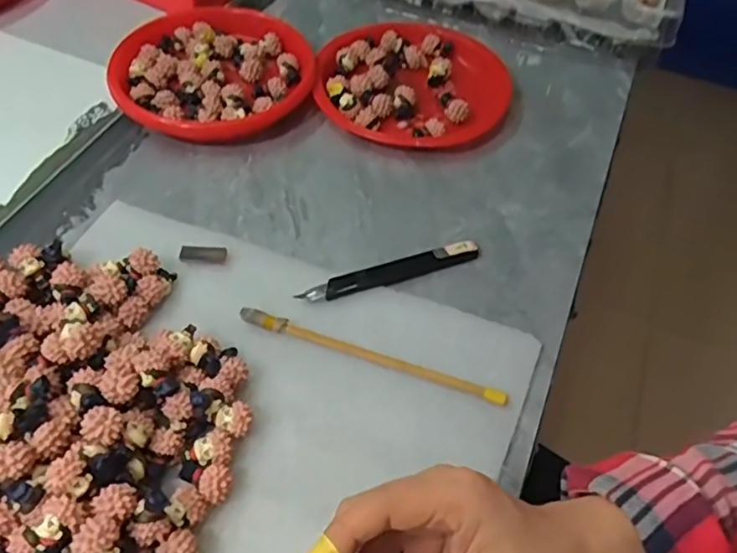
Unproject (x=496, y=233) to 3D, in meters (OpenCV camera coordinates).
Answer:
(0.102, -0.034, 0.484)

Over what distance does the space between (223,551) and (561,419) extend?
1.48 meters

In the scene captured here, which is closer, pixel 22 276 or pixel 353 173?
pixel 22 276

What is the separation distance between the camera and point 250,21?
0.62 metres

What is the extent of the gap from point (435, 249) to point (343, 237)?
0.235ft

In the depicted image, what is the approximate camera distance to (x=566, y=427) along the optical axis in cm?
167.2

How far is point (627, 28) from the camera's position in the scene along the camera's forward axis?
2.097 ft

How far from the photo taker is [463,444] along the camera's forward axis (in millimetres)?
370

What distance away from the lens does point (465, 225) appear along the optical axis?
0.49 metres

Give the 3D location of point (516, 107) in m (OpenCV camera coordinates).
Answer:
(0.141, -0.161, 0.580)

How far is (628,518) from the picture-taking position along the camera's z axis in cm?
28.7

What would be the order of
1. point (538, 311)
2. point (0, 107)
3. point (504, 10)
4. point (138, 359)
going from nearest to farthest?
point (138, 359), point (538, 311), point (0, 107), point (504, 10)

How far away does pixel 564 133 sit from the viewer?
573 millimetres

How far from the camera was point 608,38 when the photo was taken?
65.8 centimetres

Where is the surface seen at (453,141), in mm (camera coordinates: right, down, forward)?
(76, -120, 541)

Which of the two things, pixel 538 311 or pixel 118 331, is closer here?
pixel 118 331

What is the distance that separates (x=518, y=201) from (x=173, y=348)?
11.87 inches

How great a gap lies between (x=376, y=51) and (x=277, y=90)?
0.13 meters

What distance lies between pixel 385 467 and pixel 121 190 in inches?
12.42

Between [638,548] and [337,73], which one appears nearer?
[638,548]

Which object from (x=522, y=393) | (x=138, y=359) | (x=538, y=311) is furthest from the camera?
(x=538, y=311)

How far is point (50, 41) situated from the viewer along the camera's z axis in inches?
25.13

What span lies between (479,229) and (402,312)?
0.344ft
